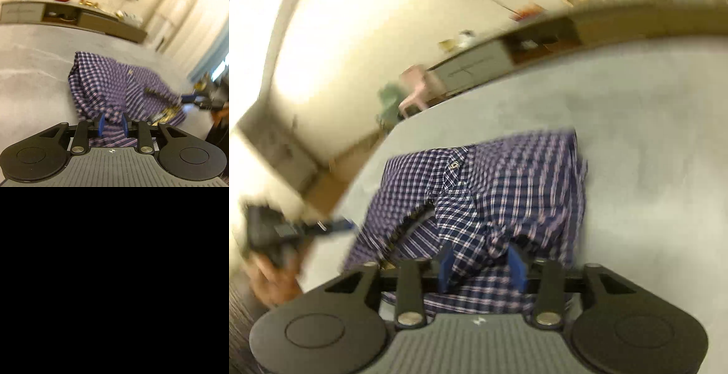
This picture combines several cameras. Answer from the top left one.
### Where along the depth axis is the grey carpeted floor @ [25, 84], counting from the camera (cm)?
17.4 cm or so.

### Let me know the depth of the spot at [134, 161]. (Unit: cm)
5.7 cm.

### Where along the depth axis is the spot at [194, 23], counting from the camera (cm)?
Roughly 141.0 cm from the viewpoint.

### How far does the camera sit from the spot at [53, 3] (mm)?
That's 944 mm.

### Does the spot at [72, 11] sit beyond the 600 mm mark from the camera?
yep

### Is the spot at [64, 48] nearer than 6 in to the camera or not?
nope

